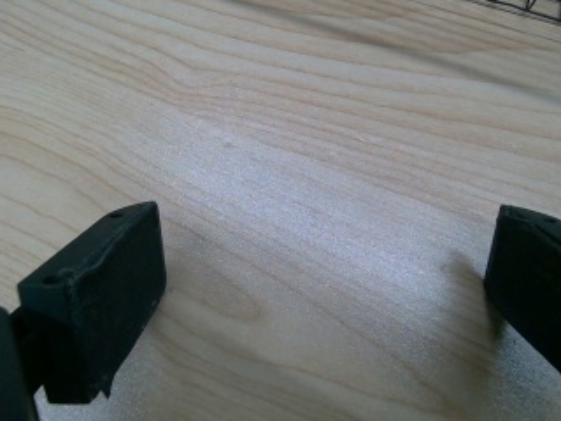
<question>Tell me the distance between the camera and the spot at pixel (x=504, y=239).</question>
<answer>It's 8.1 centimetres away.</answer>
<question>Camera distance of the spot at pixel (x=276, y=376)?</question>
<answer>Looks like 9.0 centimetres.</answer>
<question>From the camera's point of view, is the spot at pixel (x=93, y=20) more than 6.9 centimetres away? (yes/no)</question>
<answer>yes</answer>
<question>For this image, determine the depth of the spot at pixel (x=204, y=100).</question>
<answer>Close to 12.8 centimetres.</answer>
<question>what is distance of the spot at pixel (x=384, y=221) to the camera</question>
<answer>About 10.7 centimetres.</answer>
<question>Tell me the distance between the camera and the spot at pixel (x=207, y=156).</question>
<answer>Estimated at 11.8 centimetres.</answer>
<question>Compute the depth of the spot at pixel (x=440, y=214) in camera coordinates.</question>
<answer>It's about 10.7 centimetres away.</answer>
